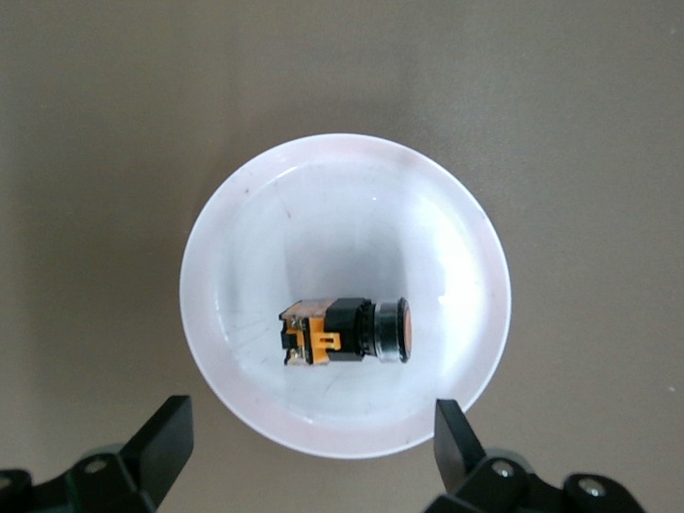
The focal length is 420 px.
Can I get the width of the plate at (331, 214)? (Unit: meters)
Best guess: 0.186 m.
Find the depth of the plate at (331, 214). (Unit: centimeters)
It's about 23.9 cm away.
